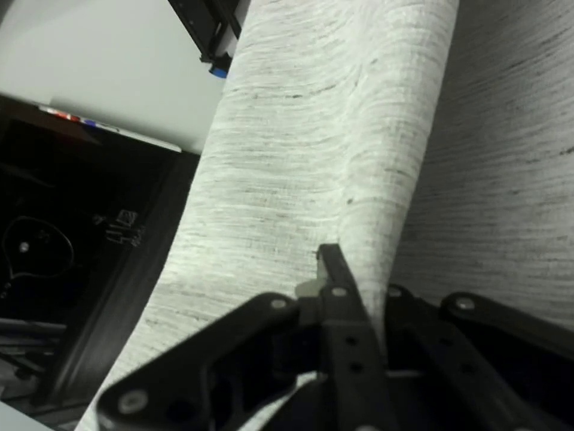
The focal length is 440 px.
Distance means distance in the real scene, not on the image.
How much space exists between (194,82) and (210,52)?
117 mm

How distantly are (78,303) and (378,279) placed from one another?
4.459 feet

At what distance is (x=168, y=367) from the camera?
0.310 feet

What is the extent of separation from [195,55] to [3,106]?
0.756m

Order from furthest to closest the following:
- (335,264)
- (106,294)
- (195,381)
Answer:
(106,294)
(335,264)
(195,381)

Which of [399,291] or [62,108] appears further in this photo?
[62,108]

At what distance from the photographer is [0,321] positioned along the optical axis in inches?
51.17

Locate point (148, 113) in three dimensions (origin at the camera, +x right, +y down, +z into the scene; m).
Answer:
(-0.501, -0.369, 1.556)

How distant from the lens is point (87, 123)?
1.524 meters

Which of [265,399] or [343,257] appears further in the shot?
[343,257]

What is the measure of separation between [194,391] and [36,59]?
1.983 meters

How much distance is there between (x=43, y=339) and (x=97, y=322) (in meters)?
0.172

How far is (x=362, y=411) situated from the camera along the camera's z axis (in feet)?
0.247

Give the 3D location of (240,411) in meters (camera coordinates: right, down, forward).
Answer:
(-0.012, 0.049, 0.108)

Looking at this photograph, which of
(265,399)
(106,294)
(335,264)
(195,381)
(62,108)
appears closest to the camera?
(195,381)

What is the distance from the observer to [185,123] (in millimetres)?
1531

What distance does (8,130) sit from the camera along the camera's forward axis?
1.554m

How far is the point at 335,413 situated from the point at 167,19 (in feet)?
6.005

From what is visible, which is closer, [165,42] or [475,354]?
[475,354]

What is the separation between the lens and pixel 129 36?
5.450 feet

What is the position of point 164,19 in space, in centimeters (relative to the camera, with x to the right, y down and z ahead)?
(-47.4, -75.5, 166.4)

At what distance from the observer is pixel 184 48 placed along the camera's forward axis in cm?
161.3

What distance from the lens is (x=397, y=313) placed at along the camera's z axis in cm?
11.8
